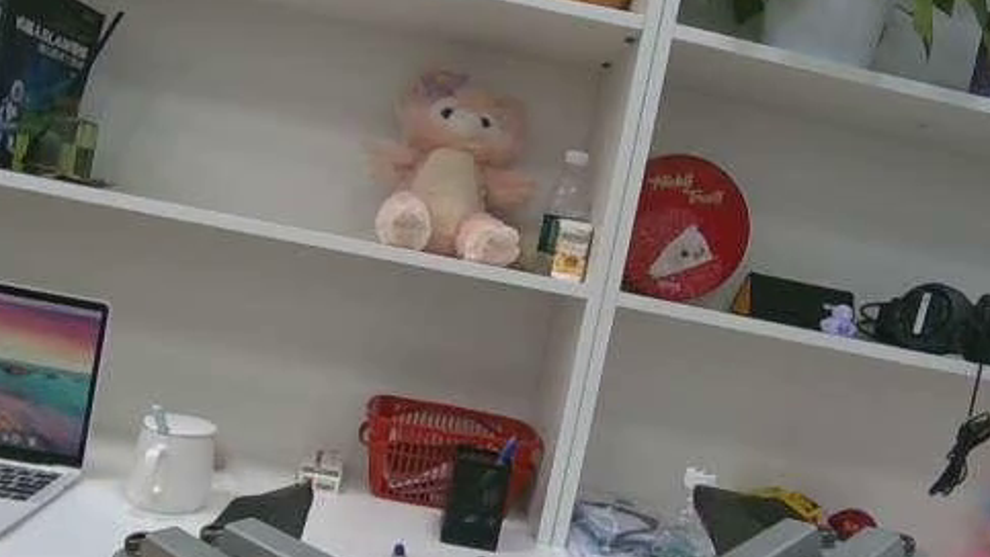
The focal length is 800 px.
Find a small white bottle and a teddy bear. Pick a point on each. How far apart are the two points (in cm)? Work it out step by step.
Small white bottle: pixel (566, 222), depth ~ 106.4 cm
Teddy bear: pixel (458, 150), depth ~ 113.2 cm
Gap in the image plane ~ 18.1 cm
Depth gap = 113.2 - 106.4 = 6.8 cm
Straight-line distance = sqrt(gap in the image plane**2 + depth gap**2) = sqrt(18.1**2 + 6.8**2) = 19.3 cm
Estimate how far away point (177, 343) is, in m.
1.238
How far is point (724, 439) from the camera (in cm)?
130.1
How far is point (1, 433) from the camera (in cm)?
93.8
